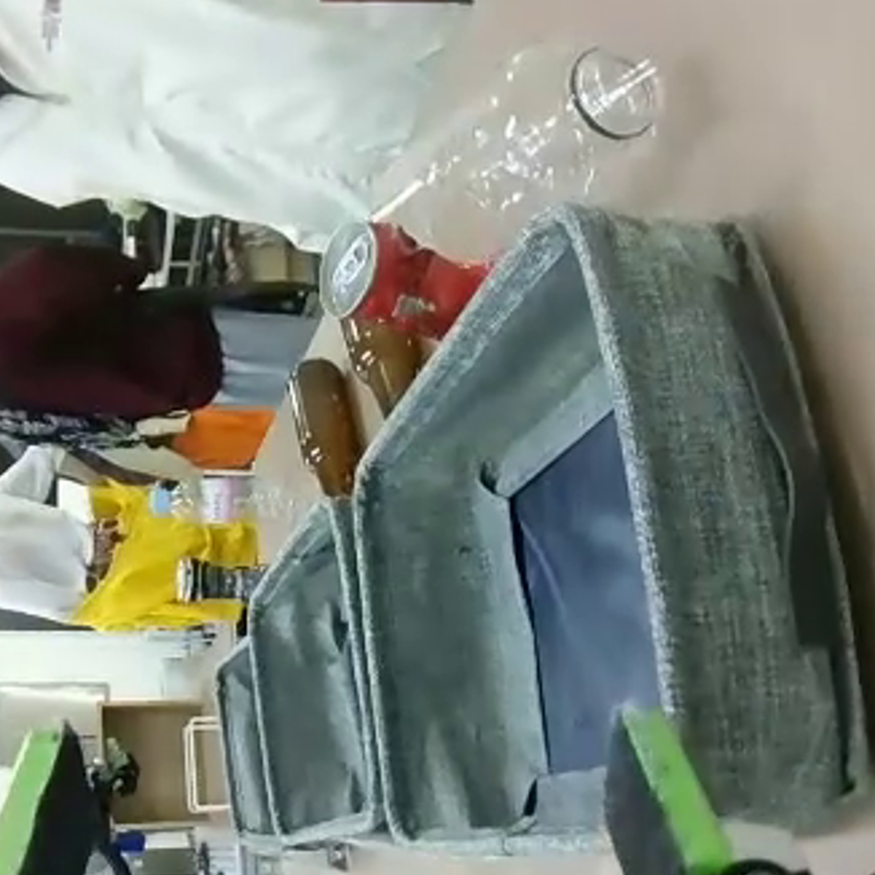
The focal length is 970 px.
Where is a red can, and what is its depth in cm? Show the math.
Pixel: (382, 275)
Endpoints: (379, 321), (415, 243)
Apparent size = sqrt((415 - 379)**2 + (321 - 243)**2) = 86 px
Physical size ~ 4.4 cm
Distance = focal length * physical size / apparent size = 970 * 4.4 / 86 = 49.6 cm
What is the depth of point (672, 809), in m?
0.12
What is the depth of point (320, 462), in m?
0.86
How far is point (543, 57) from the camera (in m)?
0.51
